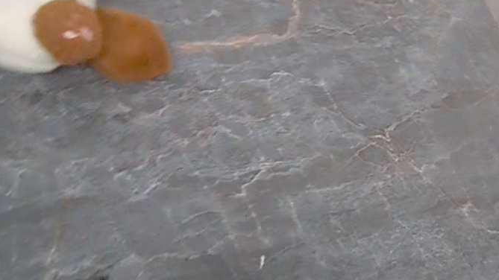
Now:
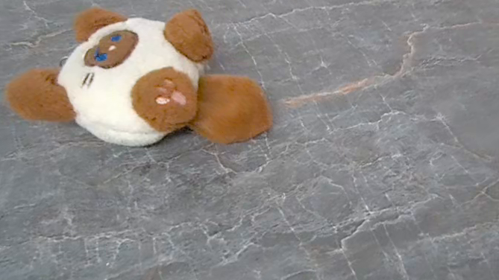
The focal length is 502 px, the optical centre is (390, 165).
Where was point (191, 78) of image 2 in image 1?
[92, 11]
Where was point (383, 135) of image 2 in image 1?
[273, 94]
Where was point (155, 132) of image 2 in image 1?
[54, 63]
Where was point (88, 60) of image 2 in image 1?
out of view
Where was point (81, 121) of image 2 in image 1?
out of view
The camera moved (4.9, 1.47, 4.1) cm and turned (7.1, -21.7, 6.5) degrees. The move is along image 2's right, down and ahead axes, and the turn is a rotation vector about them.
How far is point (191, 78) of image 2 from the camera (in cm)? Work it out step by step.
Same point in image 1: (92, 11)
Lens distortion: small, but non-square pixels can throw off triangulation
Depth ≈ 24.2 cm
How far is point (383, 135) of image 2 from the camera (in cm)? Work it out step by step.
Same point in image 1: (273, 94)
Lens distortion: small, but non-square pixels can throw off triangulation
Depth ≈ 27.0 cm
